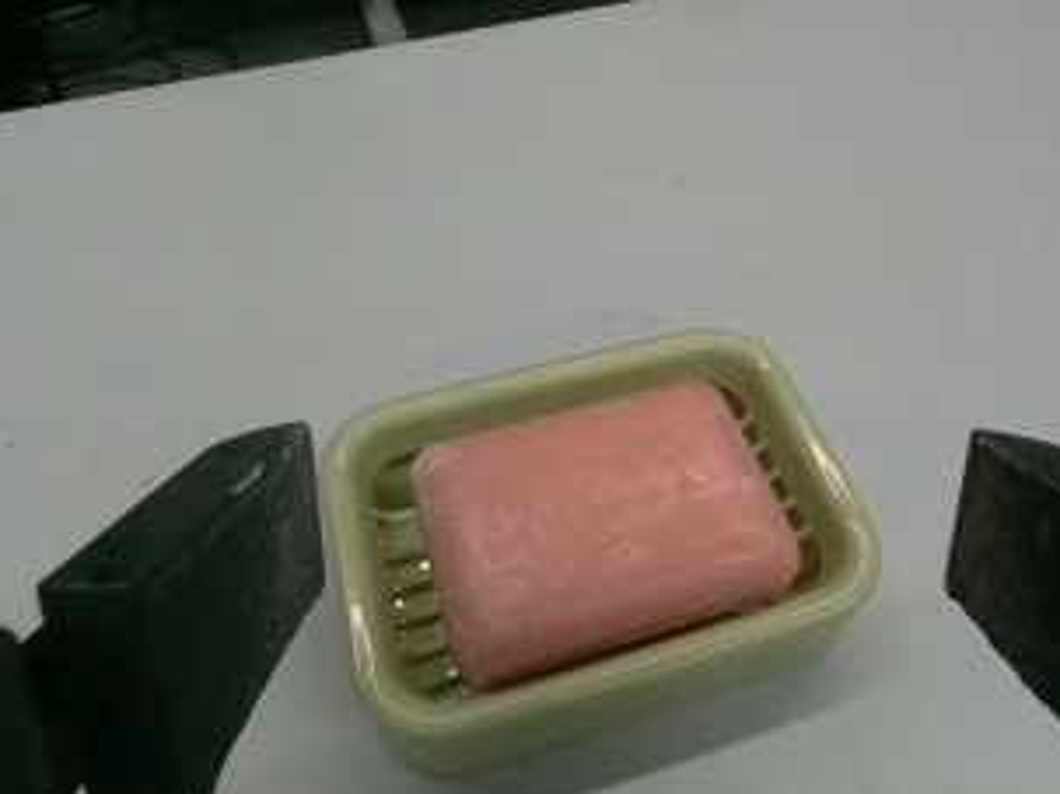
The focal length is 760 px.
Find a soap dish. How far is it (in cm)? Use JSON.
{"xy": [610, 676], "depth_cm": 15.6}
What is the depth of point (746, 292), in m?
0.258
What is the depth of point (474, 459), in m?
0.168
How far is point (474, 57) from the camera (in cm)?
32.8
